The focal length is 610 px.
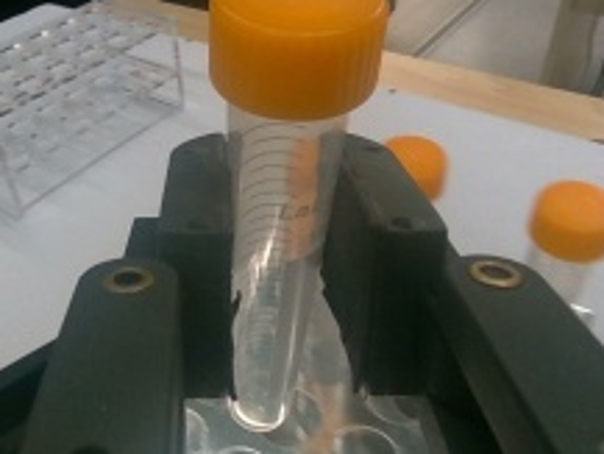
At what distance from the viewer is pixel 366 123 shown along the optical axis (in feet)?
1.416

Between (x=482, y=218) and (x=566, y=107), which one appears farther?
(x=566, y=107)

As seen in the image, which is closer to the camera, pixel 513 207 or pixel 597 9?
pixel 513 207

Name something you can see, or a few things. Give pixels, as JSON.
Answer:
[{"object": "orange-capped tube", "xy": [285, 157]}]

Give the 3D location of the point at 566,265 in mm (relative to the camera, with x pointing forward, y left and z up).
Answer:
(170, -69, -10)

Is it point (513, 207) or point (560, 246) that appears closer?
point (560, 246)

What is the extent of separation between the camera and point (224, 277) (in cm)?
8.0

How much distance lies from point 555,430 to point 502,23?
2431 millimetres

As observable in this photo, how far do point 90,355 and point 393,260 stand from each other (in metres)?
0.039

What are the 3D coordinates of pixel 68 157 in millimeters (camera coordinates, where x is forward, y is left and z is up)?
(392, 158, 47)

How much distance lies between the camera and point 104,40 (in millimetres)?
383

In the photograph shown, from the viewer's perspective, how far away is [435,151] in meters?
0.181

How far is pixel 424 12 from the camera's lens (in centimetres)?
233.4

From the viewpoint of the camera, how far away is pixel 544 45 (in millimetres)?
2111

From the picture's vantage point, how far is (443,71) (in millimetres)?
535

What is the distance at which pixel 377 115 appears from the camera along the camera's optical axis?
43.8cm

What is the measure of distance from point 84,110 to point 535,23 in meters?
2.207

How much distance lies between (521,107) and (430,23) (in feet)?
6.267
